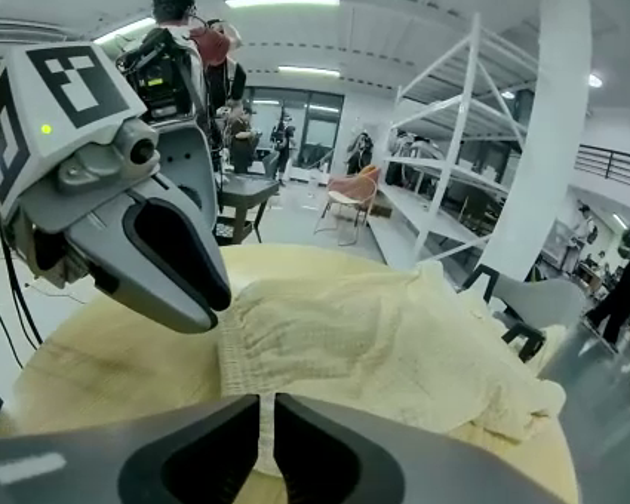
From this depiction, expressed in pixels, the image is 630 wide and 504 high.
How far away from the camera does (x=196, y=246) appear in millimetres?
145

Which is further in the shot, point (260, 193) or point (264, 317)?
point (260, 193)

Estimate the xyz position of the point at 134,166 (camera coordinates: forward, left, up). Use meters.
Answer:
(0.111, 0.111, 0.059)

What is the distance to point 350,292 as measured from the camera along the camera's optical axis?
30.0cm

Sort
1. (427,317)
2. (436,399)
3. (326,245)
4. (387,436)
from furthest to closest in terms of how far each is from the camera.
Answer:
(326,245) > (427,317) > (436,399) > (387,436)

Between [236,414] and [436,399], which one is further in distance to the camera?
[436,399]

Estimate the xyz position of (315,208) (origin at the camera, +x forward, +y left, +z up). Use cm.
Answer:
(374.8, -0.8, 72.7)

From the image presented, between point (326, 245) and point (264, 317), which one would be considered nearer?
point (264, 317)

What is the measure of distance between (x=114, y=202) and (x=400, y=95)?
3.36 m

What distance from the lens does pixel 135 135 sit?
3.95 inches

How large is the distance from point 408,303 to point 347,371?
15.5cm

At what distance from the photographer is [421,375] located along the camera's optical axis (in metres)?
0.20

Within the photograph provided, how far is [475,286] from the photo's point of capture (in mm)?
1074

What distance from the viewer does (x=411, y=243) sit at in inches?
105.17

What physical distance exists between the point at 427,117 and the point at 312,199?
8.731 ft

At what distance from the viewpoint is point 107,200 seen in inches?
3.66

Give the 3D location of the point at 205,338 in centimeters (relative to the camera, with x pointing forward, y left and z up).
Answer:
(18.8, 10.6, -8.4)

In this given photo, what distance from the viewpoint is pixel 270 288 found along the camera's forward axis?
0.27 meters

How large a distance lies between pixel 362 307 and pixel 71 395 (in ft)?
1.03

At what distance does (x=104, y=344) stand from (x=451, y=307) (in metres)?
0.45

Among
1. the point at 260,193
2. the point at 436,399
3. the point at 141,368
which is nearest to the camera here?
the point at 141,368

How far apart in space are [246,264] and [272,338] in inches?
6.48

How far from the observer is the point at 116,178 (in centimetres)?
10.0
